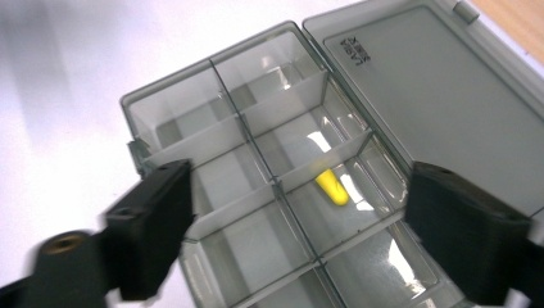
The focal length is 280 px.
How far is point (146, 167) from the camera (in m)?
0.168
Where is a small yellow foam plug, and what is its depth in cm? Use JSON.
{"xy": [327, 181], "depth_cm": 18.0}
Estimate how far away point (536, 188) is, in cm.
17.8
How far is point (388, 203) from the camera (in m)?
0.184
